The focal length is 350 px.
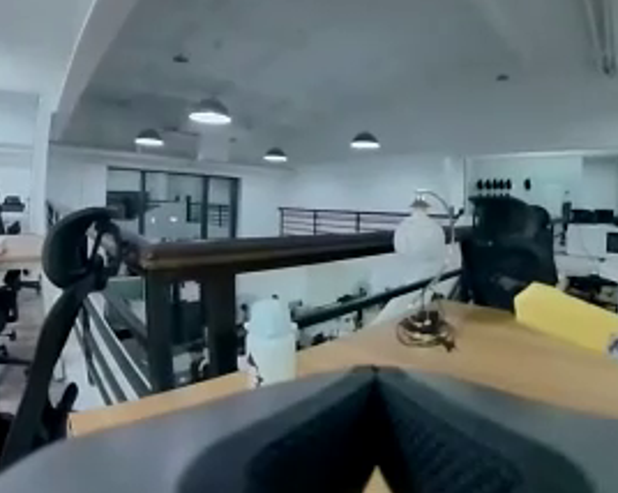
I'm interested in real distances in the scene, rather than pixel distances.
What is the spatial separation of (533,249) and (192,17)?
4.787 meters

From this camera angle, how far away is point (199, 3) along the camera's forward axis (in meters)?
3.625

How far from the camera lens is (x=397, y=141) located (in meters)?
5.571

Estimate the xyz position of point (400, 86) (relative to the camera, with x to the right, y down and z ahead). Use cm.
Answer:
(153.8, -280.6, 550.1)

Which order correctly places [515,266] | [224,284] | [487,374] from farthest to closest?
[515,266] → [224,284] → [487,374]

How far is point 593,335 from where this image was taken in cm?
15.8

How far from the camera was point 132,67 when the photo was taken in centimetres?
523.0

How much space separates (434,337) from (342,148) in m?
5.602

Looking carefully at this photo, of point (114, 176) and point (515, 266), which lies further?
point (114, 176)

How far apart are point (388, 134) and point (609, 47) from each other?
373.3cm

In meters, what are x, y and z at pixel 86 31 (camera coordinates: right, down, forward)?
(-1.518, -1.328, 1.884)

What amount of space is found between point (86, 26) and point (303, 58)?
384.8 centimetres

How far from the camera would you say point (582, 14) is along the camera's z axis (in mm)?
2743

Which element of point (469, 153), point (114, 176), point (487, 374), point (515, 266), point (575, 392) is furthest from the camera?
point (114, 176)

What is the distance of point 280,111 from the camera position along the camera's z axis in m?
6.274

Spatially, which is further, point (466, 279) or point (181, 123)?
point (181, 123)

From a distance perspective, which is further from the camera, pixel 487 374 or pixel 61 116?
pixel 61 116

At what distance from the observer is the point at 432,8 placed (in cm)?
331.8

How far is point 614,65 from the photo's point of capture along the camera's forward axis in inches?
135.92

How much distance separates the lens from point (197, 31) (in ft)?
13.984

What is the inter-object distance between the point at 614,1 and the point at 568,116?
7.066 ft

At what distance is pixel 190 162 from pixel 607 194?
6.840 m

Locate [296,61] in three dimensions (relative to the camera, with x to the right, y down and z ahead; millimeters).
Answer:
(-286, -2981, 5169)
